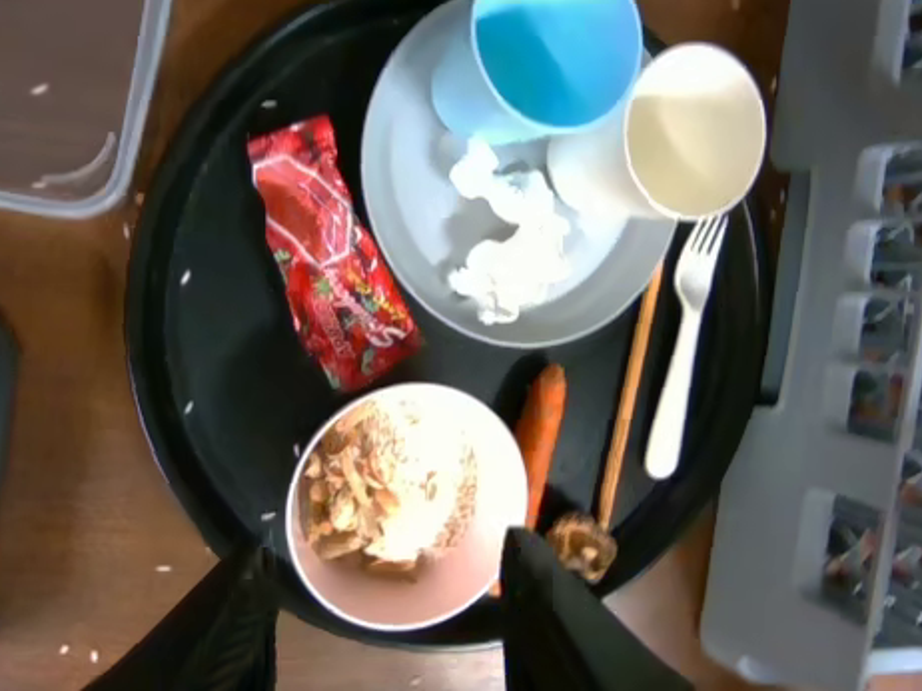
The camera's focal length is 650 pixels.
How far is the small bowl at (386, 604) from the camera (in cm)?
30.2
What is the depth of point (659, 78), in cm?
28.8
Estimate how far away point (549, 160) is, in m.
0.347
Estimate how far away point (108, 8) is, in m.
0.296
